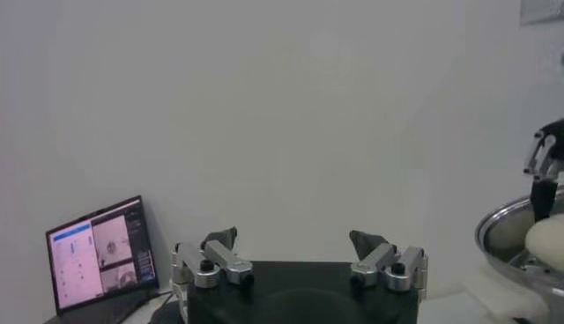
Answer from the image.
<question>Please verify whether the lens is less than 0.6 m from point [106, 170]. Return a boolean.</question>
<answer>False</answer>
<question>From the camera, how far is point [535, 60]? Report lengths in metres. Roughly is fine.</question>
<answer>Point [535, 60] sits about 0.54 m away.</answer>
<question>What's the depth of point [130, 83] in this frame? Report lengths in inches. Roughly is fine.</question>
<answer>Roughly 31 in.</answer>
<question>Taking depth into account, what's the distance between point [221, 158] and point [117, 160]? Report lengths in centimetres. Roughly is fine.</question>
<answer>Close to 32 cm.</answer>
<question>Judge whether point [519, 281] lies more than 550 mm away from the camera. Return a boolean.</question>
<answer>False</answer>
